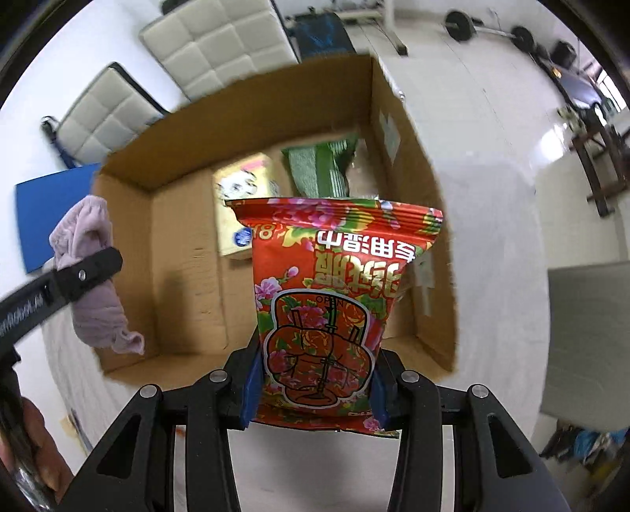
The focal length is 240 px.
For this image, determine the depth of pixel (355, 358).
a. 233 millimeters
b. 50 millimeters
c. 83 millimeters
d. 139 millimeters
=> c.
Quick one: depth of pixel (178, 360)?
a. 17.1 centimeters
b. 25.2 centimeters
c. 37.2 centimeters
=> b.
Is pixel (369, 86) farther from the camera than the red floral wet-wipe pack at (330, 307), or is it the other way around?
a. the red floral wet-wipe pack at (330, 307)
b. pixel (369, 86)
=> b.
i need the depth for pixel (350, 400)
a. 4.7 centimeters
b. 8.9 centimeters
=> b.
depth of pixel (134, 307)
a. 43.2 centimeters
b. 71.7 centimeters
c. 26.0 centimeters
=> c.
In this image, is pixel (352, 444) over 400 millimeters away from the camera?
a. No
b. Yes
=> a.
